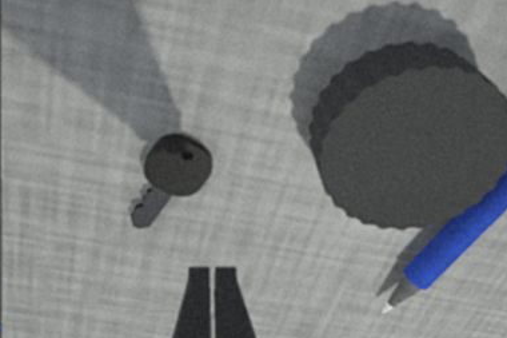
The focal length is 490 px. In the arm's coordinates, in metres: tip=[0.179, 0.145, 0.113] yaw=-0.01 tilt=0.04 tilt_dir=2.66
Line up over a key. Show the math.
Key: pixel (171, 175)
Going straight down, the gripper lands at: (213, 187)
Gap right in the picture: about -0.015 m
Gap up in the picture: about 0.008 m
Picture right, in the arm's axes = (cos(yaw), sin(yaw)) = (cos(-0.01), sin(-0.01)) = (1.000, -0.010)
Picture up, in the arm's axes = (-sin(yaw), cos(yaw)) = (0.010, 1.000)
Move = gap right * picture right + gap up * picture up = -0.015 * (1.000, -0.010) + 0.008 * (0.010, 1.000) = (-0.015, 0.008) m
New position = tip + move = (0.179, 0.145) + (-0.015, 0.008) = (0.164, 0.153) m
Length of the move = sqrt((-0.015)^2 + 0.008^2) = 0.017 m
Lined up before moving (within 0.02 m)? 0.017 < 0.02, so yes
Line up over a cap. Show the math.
Cap: pixel (410, 136)
Going straight down, the gripper lands at: (213, 187)
Gap right in the picture: about 0.056 m
Gap up in the picture: about 0.034 m
Picture right, in the arm's axes = (cos(yaw), sin(yaw)) = (cos(-0.01), sin(-0.01)) = (1.000, -0.010)
Picture up, in the arm's axes = (-sin(yaw), cos(yaw)) = (0.010, 1.000)
Move = gap right * picture right + gap up * picture up = 0.056 * (1.000, -0.010) + 0.034 * (0.010, 1.000) = (0.056, 0.033) m
New position = tip + move = (0.179, 0.145) + (0.056, 0.033) = (0.235, 0.178) m
Length of the move = sqrt(0.056^2 + 0.033^2) = 0.065 m
Lined up before moving (within 0.02 m)? 0.065 >= 0.02, so no
